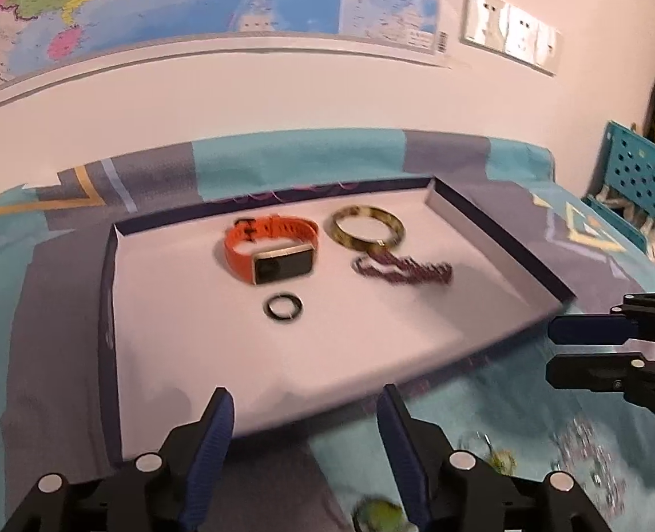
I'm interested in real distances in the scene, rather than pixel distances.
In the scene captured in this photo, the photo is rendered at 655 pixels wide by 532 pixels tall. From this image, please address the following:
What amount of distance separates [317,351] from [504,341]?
0.108 metres

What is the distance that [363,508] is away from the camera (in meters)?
0.127

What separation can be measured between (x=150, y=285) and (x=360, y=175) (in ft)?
0.927

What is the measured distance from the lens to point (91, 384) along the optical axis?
15.4cm

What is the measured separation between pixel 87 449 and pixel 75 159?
0.949 ft

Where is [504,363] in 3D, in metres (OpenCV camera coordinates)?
(0.116, 0.060, 0.201)

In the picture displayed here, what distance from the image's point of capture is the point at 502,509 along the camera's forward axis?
54 millimetres

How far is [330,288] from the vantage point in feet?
0.778

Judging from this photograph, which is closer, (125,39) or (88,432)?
(88,432)

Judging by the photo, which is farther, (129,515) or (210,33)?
(210,33)

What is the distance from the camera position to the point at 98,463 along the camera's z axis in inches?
4.77

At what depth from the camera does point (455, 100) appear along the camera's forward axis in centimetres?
43.9

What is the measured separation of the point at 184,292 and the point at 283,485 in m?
0.139

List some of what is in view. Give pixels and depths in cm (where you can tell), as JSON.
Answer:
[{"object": "orange watch band", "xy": [269, 254]}, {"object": "purple beaded bracelet", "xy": [401, 269]}, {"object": "black ring", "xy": [284, 308]}, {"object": "shallow white tray", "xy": [500, 234], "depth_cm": 27.8}, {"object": "tortoiseshell bangle", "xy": [367, 226]}]

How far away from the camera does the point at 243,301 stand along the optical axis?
218mm

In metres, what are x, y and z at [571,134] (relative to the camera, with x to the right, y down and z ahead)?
(0.529, -0.299, 0.591)

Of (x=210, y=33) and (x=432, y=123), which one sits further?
(x=432, y=123)

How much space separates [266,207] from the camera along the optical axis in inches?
11.07
